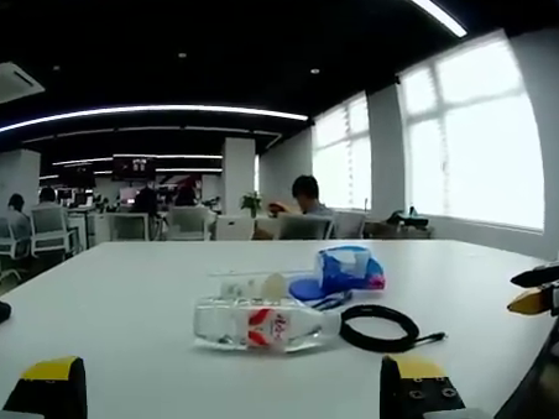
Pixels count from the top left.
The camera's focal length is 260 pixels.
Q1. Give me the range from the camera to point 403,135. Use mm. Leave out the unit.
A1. 2967

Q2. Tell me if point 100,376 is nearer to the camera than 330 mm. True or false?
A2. True

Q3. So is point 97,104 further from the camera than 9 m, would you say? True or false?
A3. False

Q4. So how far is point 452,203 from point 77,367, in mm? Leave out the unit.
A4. 2960

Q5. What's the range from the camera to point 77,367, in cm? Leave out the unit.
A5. 7.0

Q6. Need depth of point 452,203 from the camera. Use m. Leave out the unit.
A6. 2.318

